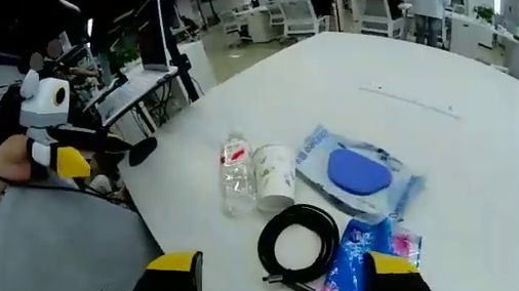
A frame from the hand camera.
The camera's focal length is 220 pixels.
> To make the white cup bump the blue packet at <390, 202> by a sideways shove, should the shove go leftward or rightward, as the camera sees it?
Rightward.
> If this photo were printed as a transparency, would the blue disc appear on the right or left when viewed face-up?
Right.
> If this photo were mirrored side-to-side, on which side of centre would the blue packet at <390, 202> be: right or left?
Left.
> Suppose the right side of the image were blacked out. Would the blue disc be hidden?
Yes.
